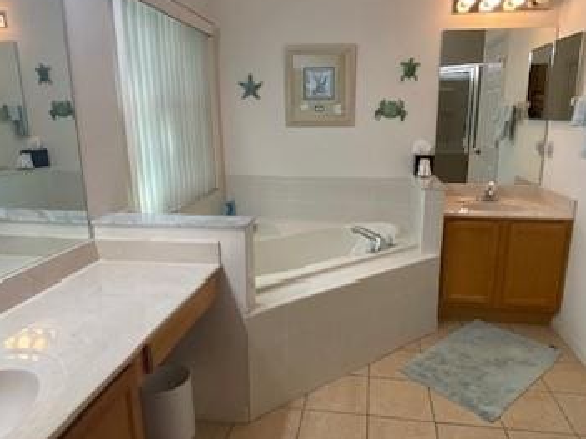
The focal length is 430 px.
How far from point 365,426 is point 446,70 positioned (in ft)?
7.89

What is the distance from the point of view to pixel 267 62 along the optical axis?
321cm

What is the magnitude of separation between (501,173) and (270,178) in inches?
67.7

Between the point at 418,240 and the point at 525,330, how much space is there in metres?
0.94

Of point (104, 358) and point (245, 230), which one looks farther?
point (245, 230)

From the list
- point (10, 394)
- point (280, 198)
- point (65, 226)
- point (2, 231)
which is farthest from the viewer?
point (280, 198)

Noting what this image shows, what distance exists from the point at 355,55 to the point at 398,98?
0.44 meters

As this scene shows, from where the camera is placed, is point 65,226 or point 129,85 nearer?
point 65,226

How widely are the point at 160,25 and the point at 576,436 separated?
293cm

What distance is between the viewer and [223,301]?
1883mm

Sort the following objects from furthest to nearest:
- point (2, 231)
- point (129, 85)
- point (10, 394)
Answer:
point (129, 85), point (2, 231), point (10, 394)

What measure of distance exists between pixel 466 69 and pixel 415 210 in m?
1.10

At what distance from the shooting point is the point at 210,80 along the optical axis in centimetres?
319

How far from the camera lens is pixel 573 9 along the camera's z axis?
262 centimetres

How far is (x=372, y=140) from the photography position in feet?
10.6

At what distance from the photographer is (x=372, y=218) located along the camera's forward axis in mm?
3335

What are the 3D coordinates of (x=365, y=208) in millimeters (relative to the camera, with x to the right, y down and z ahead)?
(571, -87, 3331)

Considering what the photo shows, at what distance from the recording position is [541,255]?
262 cm

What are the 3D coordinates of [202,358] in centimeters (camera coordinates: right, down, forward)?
(-40, 63, 200)

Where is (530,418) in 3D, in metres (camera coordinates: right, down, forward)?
(1.12, 0.93, 2.00)

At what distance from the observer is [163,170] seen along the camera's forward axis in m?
2.54

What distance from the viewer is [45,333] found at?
1.28 m
